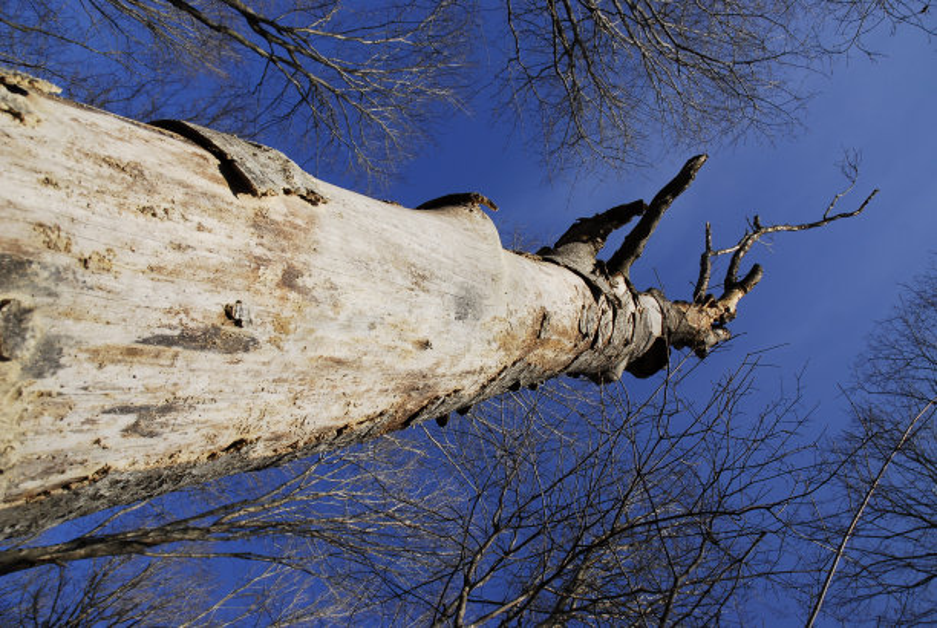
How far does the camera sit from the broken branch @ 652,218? It's 264.4 cm away.
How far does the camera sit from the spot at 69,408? It's 109.5 cm away.
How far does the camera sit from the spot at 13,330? It's 102.6 cm away.
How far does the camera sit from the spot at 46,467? It's 110.6 cm away.
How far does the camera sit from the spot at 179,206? It's 118.7 cm away.
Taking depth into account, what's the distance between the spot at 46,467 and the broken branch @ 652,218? The distance is about 221.3 cm.
